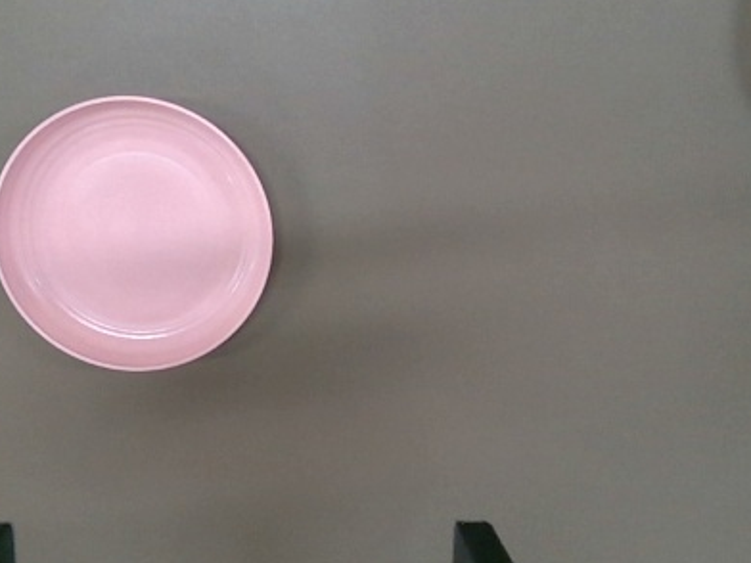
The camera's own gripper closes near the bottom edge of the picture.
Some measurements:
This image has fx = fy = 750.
Prompt: Find how much the pink plate at x=131, y=215 is above or below the end effector axis, per the wrist camera.
Response: Up: 59 millimetres.

Prompt: How far must I translate sideways so my jaws align with the pink plate at x=131, y=215?
Response: Left: 101 millimetres.

